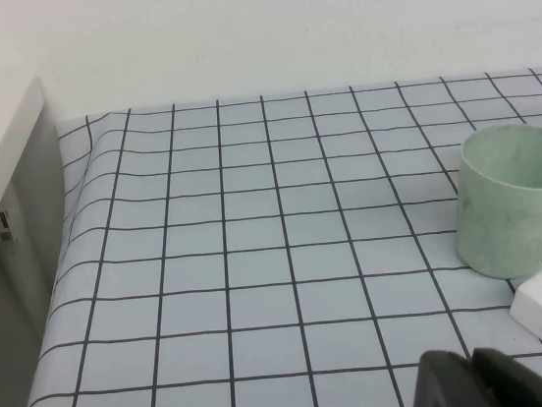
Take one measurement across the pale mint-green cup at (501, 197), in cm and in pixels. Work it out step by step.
Actual size ≈ 10.7 cm
Opposite edges: (501, 126), (501, 278)
Apparent size = 278 − 126 = 152 px
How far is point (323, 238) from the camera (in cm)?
48.1
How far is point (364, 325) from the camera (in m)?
0.405
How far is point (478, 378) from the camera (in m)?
0.099
